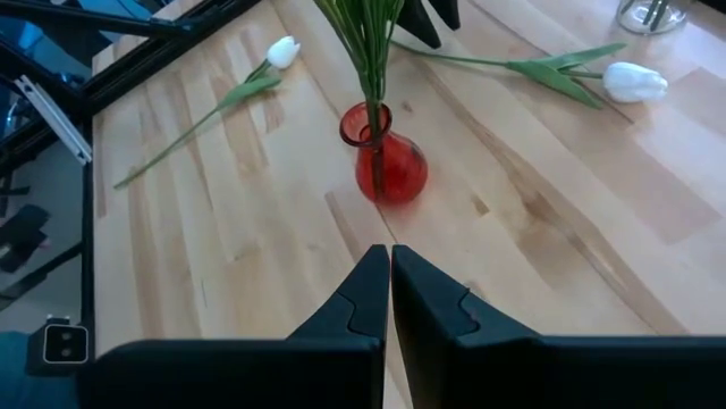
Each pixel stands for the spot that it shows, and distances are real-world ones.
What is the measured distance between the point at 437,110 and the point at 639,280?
0.234m

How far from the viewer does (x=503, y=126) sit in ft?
1.171

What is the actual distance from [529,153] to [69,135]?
0.666 metres

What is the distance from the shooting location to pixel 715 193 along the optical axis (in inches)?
10.73

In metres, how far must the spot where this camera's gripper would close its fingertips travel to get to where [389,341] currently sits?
0.224

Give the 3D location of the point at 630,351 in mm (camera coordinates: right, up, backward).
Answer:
(26, -14, -35)

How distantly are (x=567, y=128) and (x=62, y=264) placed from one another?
0.645m

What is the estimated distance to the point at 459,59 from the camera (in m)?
0.408

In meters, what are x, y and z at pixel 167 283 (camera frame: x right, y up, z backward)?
(-0.224, -0.095, -0.421)

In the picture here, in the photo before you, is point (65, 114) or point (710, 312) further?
point (65, 114)

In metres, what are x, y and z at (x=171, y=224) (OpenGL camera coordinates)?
(-0.238, -0.029, -0.458)

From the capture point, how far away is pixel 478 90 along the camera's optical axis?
0.385m

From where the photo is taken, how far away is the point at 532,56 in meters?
0.379

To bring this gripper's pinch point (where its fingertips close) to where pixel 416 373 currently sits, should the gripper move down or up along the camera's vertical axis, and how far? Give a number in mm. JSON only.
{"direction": "down", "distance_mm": 19}

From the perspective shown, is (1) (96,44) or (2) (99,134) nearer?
(2) (99,134)

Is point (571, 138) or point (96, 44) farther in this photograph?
point (96, 44)

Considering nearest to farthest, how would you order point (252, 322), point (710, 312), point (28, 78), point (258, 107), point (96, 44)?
point (710, 312) < point (252, 322) < point (258, 107) < point (28, 78) < point (96, 44)

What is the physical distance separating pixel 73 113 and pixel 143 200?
0.889ft

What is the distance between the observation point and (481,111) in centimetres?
37.3

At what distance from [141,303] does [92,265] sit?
4.75 inches

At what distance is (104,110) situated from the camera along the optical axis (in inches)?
25.05

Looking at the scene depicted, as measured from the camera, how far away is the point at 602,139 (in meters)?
0.318

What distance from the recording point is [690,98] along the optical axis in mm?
307

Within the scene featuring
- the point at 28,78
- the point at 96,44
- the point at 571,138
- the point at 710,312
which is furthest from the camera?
the point at 96,44

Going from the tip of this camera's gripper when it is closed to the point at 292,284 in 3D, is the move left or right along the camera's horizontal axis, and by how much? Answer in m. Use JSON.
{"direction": "left", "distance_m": 0.080}

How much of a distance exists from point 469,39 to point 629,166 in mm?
219

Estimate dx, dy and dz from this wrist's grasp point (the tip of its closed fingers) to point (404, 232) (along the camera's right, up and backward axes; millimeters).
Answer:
(30, -11, -238)
